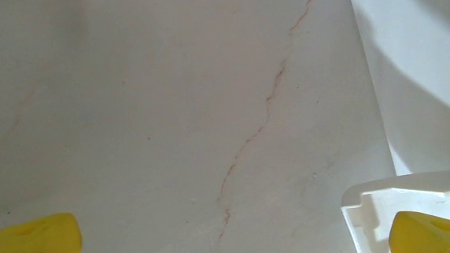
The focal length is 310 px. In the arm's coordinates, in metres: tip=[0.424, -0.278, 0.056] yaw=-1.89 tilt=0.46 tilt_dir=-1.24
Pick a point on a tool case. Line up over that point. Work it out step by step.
Tool case: pixel (378, 199)
Going straight down, the gripper lands at: (204, 188)
Error right in the image ≈ 0.064 m
Error up in the image ≈ -0.004 m
Image right, in the arm's axes = (cos(yaw), sin(yaw)) = (cos(-1.89), sin(-1.89)) = (-0.314, -0.949)
Image up, in the arm's axes = (-sin(yaw), cos(yaw)) = (0.949, -0.314)
Move = error right * image right + error up * image up = 0.064 * (-0.314, -0.949) + (-0.004) * (0.949, -0.314) = (-0.024, -0.059) m
Goal = tip + move = (0.424, -0.278) + (-0.024, -0.059) = (0.400, -0.337) m
Distance to move = sqrt((-0.024)^2 + (-0.059)^2) = 0.064 m
Lined up already (within 0.02 m)? 0.064 >= 0.02, so no
